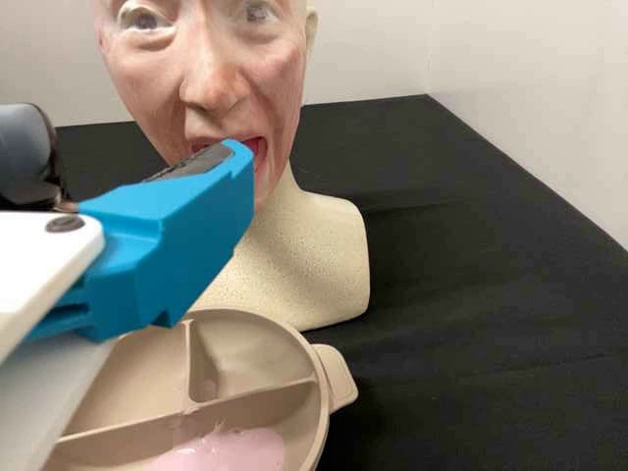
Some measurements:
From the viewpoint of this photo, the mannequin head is 21.5 centimetres away.
